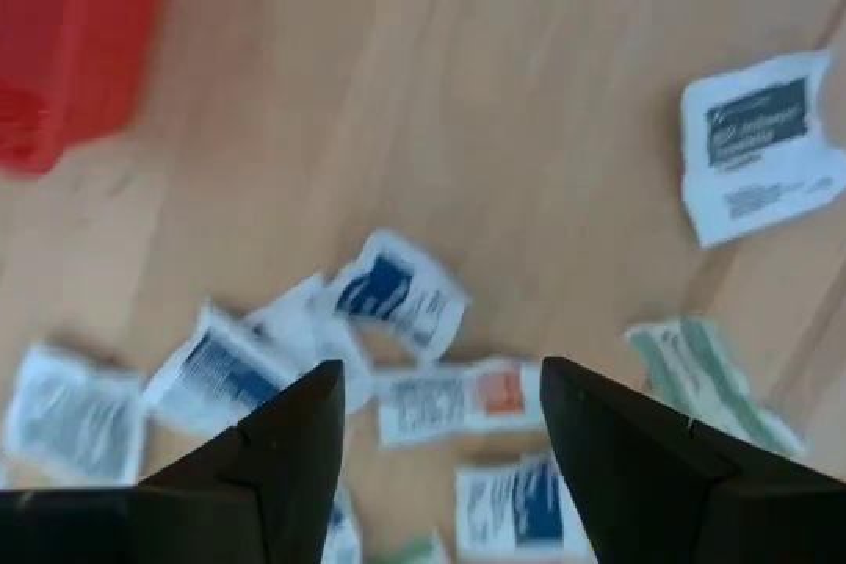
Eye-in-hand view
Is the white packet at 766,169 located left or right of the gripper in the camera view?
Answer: Right.
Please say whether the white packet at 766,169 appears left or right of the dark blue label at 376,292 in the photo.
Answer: Right.
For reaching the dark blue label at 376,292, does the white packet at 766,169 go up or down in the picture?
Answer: Down.
